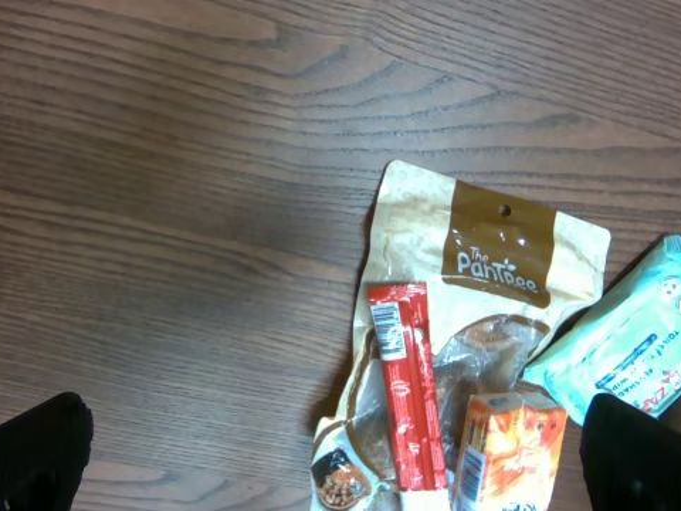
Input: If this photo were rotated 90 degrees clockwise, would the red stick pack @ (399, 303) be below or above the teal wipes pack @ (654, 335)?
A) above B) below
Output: A) above
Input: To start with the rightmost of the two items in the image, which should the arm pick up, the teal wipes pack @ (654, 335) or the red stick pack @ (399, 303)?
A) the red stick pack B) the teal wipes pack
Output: B) the teal wipes pack
